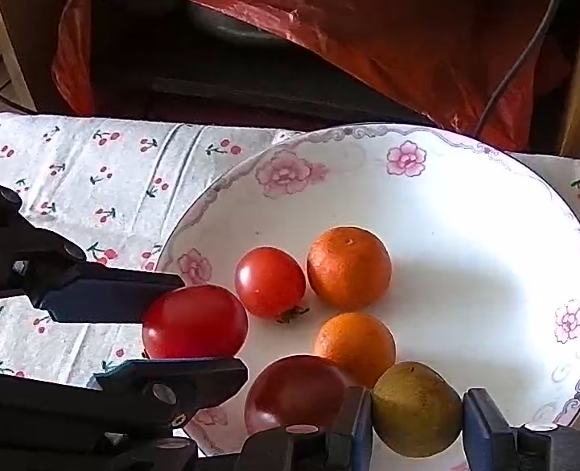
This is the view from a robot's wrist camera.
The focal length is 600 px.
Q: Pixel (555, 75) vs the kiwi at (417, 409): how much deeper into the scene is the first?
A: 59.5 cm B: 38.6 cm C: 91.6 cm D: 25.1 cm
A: D
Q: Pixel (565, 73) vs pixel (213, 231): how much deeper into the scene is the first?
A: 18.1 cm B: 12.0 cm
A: B
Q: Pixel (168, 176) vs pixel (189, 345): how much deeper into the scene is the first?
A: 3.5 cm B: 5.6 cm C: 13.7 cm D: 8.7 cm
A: C
